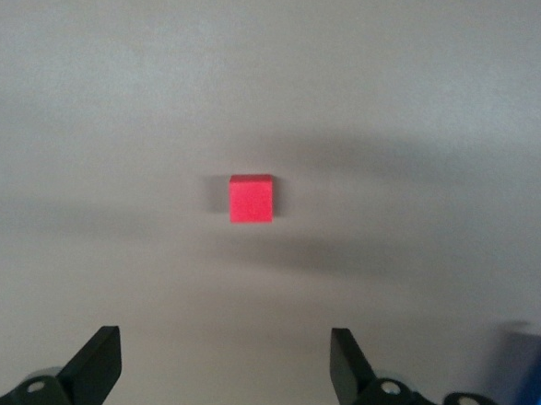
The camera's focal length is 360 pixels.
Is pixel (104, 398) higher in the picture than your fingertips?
no
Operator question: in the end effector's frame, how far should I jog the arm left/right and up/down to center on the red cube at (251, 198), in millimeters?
12 millimeters to the right, 65 millimeters up
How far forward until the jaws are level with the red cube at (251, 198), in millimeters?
124 millimeters
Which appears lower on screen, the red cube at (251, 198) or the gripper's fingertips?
the gripper's fingertips
